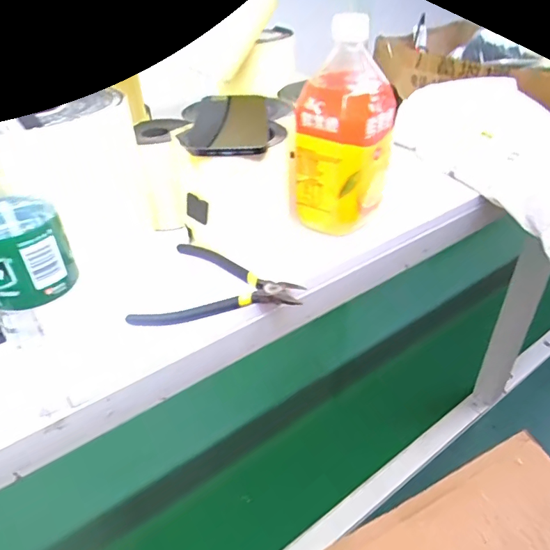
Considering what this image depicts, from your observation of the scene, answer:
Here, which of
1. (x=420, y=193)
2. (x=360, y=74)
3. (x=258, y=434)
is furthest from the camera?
(x=258, y=434)

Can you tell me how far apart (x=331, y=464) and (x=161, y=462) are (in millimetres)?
429

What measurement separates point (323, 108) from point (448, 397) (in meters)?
0.747

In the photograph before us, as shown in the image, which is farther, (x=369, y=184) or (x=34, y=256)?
(x=369, y=184)

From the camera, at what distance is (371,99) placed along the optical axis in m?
0.418

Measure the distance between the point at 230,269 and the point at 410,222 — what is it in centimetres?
36.9

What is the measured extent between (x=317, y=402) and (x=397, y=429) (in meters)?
0.195

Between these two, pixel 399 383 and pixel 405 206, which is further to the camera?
pixel 399 383

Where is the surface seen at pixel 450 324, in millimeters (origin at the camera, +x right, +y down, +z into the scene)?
(336, 96, 863)

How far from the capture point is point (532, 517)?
27.66 inches

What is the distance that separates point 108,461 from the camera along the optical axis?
3.572ft

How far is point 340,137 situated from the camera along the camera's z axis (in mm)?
417

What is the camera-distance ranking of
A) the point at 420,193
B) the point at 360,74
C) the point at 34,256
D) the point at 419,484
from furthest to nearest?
the point at 419,484, the point at 420,193, the point at 360,74, the point at 34,256

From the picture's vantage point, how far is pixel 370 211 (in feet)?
1.639

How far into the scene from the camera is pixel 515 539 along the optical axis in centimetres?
68.0

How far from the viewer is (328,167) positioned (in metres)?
0.437

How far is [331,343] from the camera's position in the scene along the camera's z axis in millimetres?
1041

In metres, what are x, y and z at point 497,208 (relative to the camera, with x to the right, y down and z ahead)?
(0.271, -0.081, 0.548)

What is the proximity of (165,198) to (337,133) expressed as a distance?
0.183 meters

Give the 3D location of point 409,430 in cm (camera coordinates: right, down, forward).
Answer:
(30.6, 35.6, 102.7)

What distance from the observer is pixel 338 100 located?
1.340 ft

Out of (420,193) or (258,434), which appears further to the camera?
(258,434)

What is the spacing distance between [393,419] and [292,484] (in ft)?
0.982
